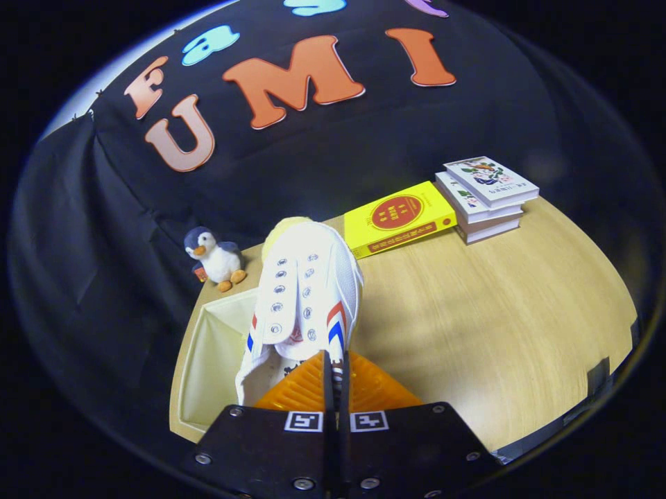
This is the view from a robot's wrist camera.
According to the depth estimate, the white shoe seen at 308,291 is 6 inches from the camera.
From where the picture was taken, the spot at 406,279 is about 18 inches away.
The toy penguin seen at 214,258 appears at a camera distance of 24 inches.
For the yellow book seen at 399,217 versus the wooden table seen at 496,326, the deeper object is the yellow book.
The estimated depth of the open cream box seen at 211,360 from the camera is 12 inches.
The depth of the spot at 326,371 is 4 inches.
